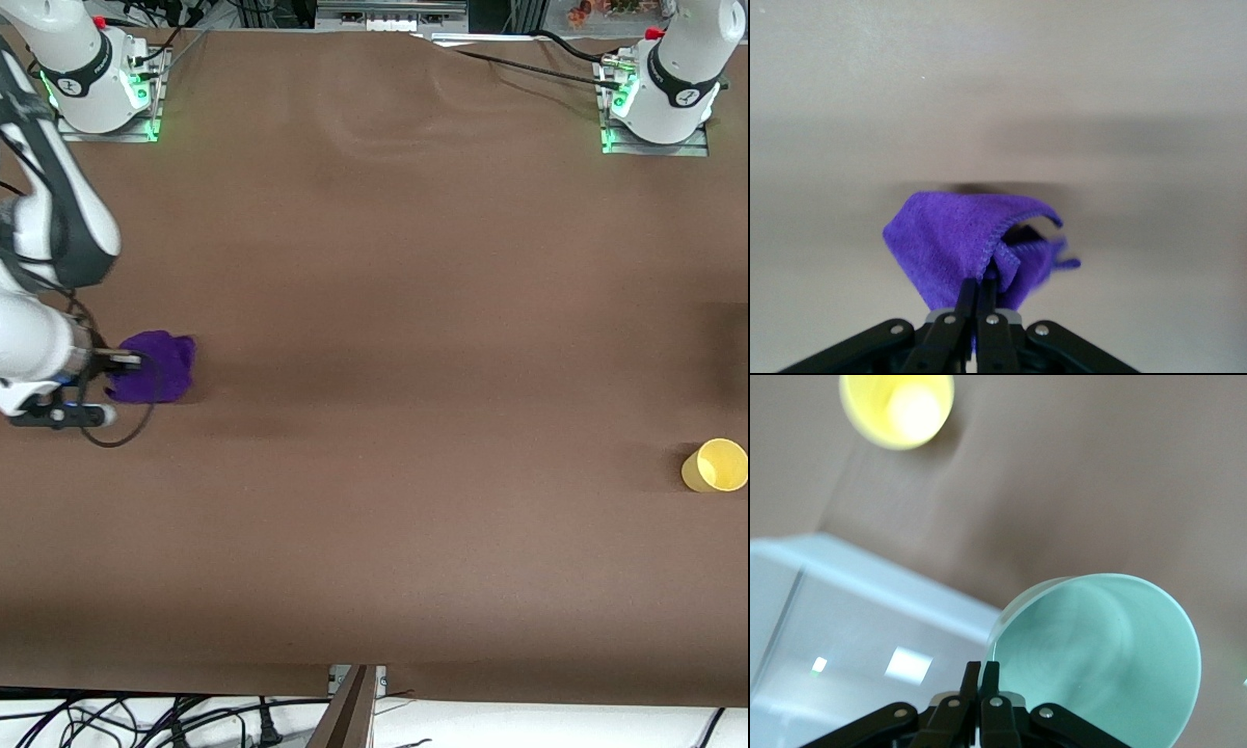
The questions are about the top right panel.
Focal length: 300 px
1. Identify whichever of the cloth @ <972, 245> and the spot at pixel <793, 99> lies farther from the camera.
the spot at pixel <793, 99>
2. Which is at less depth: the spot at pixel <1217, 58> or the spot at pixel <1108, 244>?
the spot at pixel <1217, 58>
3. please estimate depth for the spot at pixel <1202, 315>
304 mm
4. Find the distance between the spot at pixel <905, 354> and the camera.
105 mm
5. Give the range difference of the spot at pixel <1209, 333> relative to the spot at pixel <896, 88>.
74 mm
